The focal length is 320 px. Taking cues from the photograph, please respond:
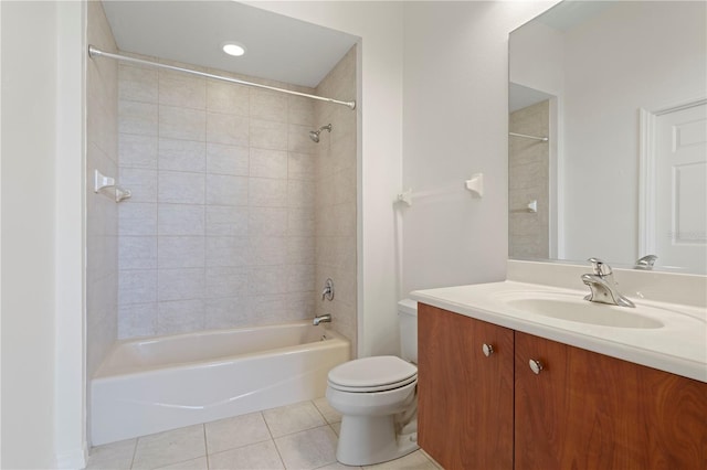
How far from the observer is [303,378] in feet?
6.77

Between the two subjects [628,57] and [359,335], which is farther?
[359,335]

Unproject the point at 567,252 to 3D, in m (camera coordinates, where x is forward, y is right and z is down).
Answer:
(1.25, 0.83, 0.07)

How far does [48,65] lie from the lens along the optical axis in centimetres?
133

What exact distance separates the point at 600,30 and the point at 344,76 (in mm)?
1588

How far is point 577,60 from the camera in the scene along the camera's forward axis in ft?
4.00

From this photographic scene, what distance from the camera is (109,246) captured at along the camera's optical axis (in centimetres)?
202

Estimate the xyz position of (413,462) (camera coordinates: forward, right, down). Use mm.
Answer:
(1508, 281, 1063)

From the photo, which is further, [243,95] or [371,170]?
[243,95]

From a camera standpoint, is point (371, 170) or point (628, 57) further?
point (371, 170)

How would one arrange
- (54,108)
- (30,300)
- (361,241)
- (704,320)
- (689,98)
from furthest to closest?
(361,241) > (54,108) > (30,300) > (689,98) > (704,320)

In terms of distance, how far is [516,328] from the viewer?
31.7 inches

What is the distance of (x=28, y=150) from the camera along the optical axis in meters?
1.16

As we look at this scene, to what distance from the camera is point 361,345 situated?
2.09 metres

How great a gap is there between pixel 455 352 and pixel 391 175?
1407 mm

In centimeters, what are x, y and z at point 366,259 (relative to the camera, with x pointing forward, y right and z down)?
(209, 8, 16)

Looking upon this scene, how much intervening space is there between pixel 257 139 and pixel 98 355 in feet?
5.95

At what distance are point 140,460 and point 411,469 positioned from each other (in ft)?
4.14

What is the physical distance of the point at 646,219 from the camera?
3.38ft

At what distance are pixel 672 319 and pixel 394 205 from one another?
1.53 meters

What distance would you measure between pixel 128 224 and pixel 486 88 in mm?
2436

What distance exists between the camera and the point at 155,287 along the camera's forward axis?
7.74ft

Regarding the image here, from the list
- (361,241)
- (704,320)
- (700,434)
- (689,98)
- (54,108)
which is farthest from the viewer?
(361,241)
